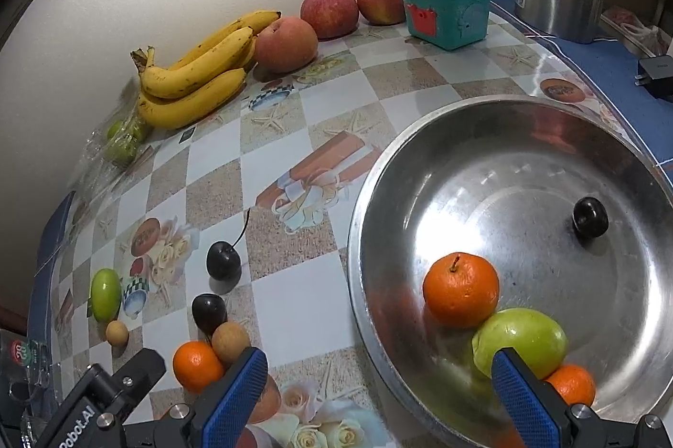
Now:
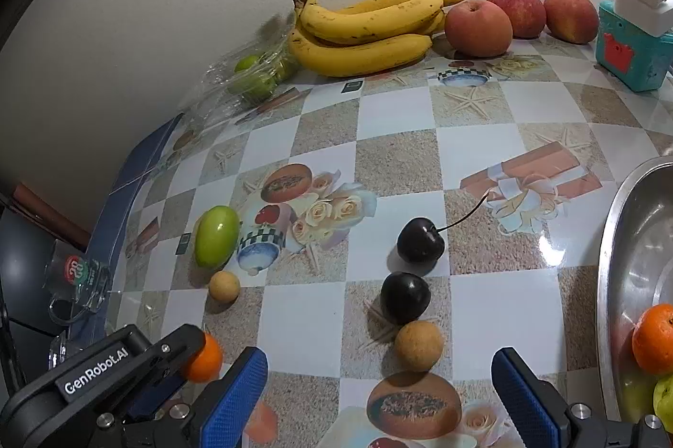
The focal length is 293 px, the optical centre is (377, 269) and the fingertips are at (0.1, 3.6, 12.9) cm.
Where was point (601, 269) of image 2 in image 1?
[353, 243]
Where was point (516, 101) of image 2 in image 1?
[311, 105]
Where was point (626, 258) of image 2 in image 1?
[414, 220]
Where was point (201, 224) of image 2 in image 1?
[92, 288]
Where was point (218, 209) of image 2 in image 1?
[101, 272]
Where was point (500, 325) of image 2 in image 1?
[295, 313]
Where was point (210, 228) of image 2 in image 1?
[98, 290]
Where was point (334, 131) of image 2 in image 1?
[172, 182]
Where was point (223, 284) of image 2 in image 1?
[114, 331]
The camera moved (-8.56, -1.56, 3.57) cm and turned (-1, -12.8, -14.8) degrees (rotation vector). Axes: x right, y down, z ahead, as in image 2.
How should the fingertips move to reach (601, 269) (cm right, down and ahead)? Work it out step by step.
Same point in image 1: (353, 243)
Lens distortion: too large to triangulate
Estimated depth ≈ 11.3 cm
Right of the camera ≈ 11.0 cm
Down from the camera ≈ 0.0 cm
Offset = (right, down, depth) - fingertips = (11.0, 0.0, 11.3) - (0.1, 3.6, 12.9) = (10.9, -3.6, -1.6) cm
Would closing now pinch that exact spot? no
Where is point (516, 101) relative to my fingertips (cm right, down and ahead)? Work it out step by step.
Same point in image 1: (311, 105)
Lens distortion: too large to triangulate
Estimated depth ≈ 19.9 cm
Right of the camera ≈ 11.9 cm
Down from the camera ≈ -14.3 cm
Offset = (right, down, depth) - fingertips = (11.9, -14.3, 19.9) - (0.1, 3.6, 12.9) = (11.8, -17.9, 7.0) cm
Would closing now pinch that exact spot? no
